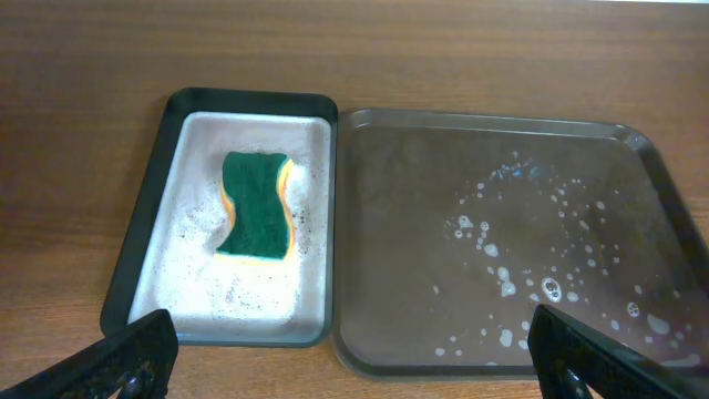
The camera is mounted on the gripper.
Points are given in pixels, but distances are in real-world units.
the spot at pixel (76, 336) ↔ the spot at pixel (167, 210) distance: 0.13 m.
the spot at pixel (504, 292) distance to camera: 0.36 m.
closest to lens, the spot at pixel (318, 243) or the spot at pixel (628, 59): The spot at pixel (318, 243).
the spot at pixel (167, 210)/the spot at pixel (620, 203) closer to camera: The spot at pixel (167, 210).
sensor-to-spot at pixel (367, 288) distance: 0.35 m.
depth of the spot at pixel (76, 336): 0.31 m.
